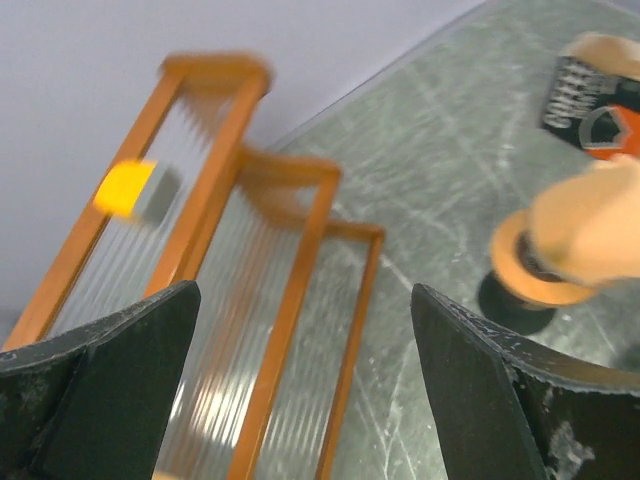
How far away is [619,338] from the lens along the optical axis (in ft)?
1.45

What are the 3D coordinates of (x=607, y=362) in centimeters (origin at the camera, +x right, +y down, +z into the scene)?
(32.3, 13.4, 43.4)

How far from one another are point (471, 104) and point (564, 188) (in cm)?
41.0

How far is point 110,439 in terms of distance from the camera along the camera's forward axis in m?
0.09

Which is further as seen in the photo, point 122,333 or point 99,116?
point 99,116

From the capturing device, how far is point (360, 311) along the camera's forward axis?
0.49m

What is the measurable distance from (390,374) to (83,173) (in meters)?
0.50

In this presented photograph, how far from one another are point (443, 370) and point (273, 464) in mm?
422

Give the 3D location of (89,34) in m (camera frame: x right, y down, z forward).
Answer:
(-0.262, -0.238, 0.443)

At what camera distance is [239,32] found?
53.8 cm

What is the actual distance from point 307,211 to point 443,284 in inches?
8.17

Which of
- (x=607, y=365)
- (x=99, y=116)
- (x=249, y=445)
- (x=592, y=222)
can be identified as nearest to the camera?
(x=592, y=222)

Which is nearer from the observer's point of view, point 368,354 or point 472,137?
point 368,354

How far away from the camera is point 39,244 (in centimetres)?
58.7

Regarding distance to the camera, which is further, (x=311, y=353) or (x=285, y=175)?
(x=311, y=353)

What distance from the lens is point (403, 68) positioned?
711 millimetres

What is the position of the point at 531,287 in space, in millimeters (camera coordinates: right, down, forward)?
(190, 40, 349)

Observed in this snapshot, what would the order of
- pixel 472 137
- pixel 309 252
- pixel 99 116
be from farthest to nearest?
1. pixel 472 137
2. pixel 99 116
3. pixel 309 252

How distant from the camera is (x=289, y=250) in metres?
0.42

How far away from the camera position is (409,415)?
453 mm

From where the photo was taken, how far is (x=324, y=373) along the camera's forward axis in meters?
0.49

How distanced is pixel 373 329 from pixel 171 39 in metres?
0.45

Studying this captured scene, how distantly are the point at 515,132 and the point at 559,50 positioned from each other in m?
0.20
